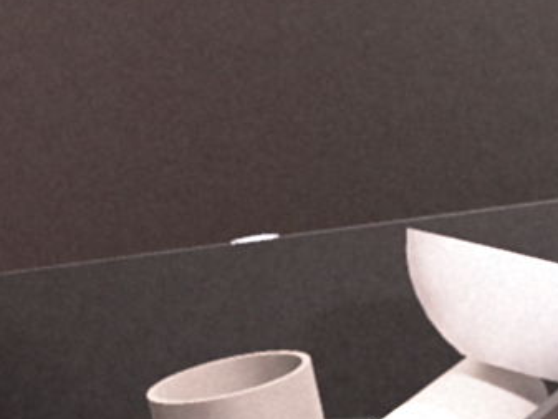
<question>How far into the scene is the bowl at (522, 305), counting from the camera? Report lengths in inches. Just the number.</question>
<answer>26.2</answer>
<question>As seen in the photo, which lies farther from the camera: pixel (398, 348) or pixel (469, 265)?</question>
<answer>pixel (398, 348)</answer>
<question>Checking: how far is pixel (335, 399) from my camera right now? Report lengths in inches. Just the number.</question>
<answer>38.4</answer>
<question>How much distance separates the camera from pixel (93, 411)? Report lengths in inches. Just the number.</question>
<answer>42.4</answer>
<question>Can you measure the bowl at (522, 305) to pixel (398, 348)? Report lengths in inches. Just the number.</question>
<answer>11.2</answer>
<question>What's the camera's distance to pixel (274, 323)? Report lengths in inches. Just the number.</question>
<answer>38.8</answer>
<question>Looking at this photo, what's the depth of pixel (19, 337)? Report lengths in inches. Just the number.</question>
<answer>43.2</answer>
